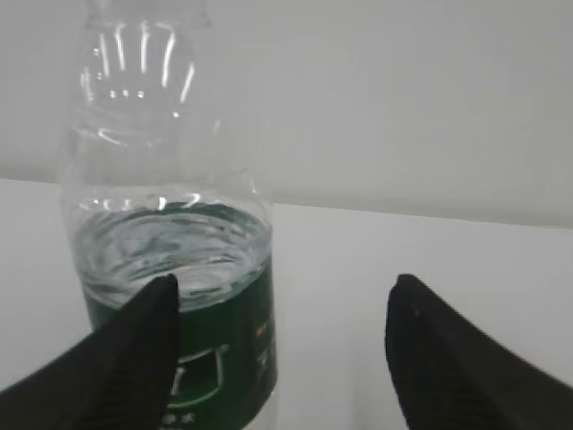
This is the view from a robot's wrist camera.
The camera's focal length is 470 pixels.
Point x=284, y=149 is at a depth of 35.2 cm.
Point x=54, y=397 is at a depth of 7.0 cm.
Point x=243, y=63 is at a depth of 32.1 cm.
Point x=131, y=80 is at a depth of 34.0 cm.
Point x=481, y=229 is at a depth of 32.6 cm.
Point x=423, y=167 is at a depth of 34.9 cm.
